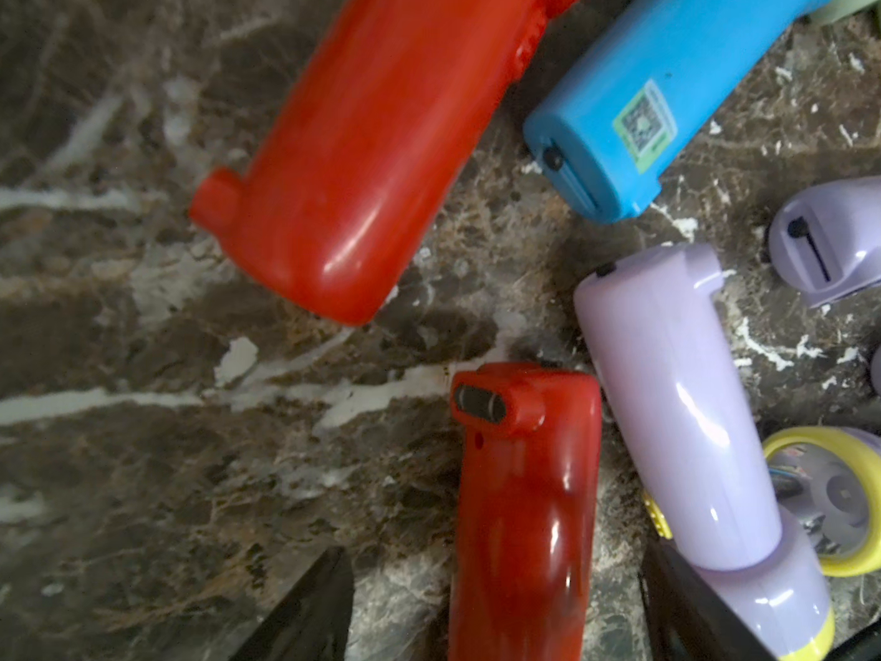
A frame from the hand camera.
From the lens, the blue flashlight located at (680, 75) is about 10.5 centimetres away.
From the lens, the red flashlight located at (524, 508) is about 10.0 centimetres away.
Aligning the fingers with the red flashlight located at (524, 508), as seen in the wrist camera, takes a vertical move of 0.8 centimetres up.
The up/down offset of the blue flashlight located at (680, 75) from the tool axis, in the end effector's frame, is 9.5 centimetres up.
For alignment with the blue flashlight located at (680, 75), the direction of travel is right.
